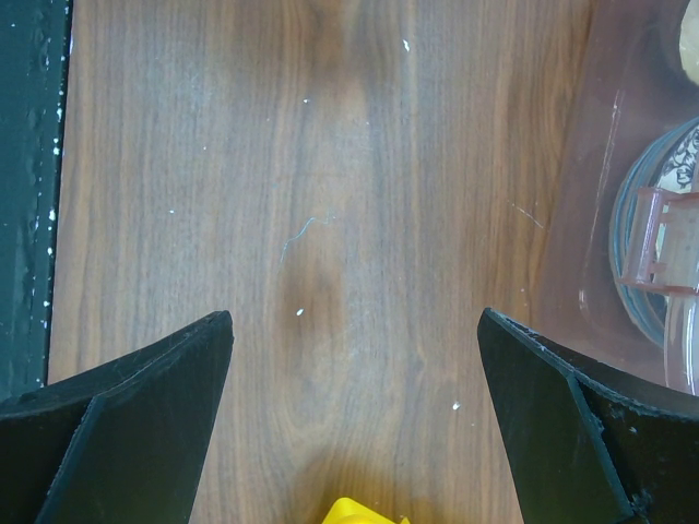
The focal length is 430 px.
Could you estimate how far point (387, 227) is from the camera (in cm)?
31.8

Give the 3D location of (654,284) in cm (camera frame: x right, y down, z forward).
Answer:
(13.2, 0.7, 18.9)

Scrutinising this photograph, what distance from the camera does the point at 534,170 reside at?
1.114 ft

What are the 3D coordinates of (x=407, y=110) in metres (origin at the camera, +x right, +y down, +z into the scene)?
(0.037, -0.118, 0.320)

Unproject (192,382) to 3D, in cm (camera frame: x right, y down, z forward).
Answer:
(-4.4, 3.0, 11.4)

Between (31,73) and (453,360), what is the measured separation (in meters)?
0.348

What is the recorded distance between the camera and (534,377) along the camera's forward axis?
103mm

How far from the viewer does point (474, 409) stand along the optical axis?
1.089 ft

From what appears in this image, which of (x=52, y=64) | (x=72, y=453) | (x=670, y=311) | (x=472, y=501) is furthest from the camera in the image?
(x=472, y=501)

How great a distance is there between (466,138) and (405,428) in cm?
22.6

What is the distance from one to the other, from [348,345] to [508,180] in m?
0.178

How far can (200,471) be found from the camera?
0.121 m

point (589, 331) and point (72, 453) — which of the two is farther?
point (589, 331)

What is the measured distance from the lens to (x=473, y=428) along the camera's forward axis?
332 millimetres

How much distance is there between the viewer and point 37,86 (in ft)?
0.896

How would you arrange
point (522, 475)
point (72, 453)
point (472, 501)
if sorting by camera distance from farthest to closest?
point (472, 501)
point (522, 475)
point (72, 453)

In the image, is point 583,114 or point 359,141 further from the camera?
point 583,114

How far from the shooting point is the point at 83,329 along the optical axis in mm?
281

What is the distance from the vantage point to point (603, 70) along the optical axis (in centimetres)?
34.9

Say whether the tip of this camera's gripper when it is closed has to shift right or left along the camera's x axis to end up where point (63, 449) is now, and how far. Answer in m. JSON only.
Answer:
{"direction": "left", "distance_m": 0.044}

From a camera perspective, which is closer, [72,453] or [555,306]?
[72,453]

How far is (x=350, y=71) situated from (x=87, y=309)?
0.245 meters

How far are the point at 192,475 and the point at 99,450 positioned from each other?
47mm

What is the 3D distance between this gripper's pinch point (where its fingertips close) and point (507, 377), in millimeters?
53

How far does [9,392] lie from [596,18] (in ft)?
1.678

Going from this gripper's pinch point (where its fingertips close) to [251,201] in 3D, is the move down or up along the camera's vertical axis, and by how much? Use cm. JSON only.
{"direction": "up", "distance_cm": 6.5}

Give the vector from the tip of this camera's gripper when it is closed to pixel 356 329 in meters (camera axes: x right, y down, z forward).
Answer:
(0.000, 0.026, 0.165)
